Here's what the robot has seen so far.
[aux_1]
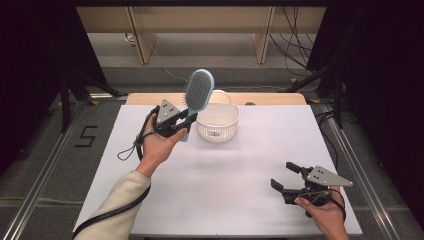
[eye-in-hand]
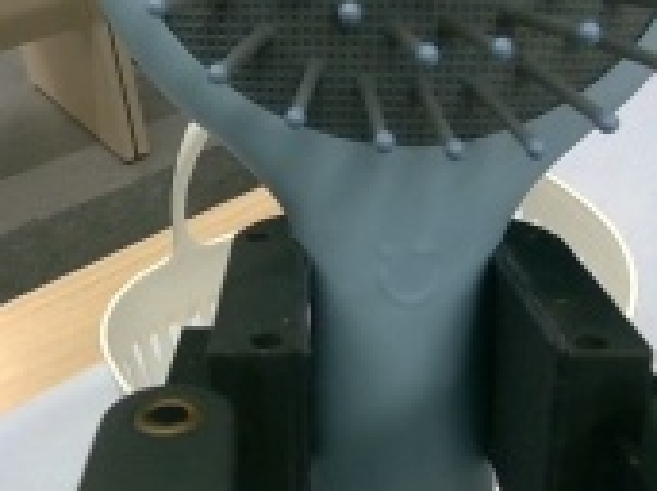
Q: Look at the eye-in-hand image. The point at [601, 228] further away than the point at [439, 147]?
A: Yes.
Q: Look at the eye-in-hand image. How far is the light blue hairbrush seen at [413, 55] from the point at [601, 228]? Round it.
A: It comes to 8 inches.
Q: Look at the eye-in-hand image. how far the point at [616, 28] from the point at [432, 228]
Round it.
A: That's roughly 1 inch.
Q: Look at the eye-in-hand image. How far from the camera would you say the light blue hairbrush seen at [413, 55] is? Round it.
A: I'd say 3 inches.
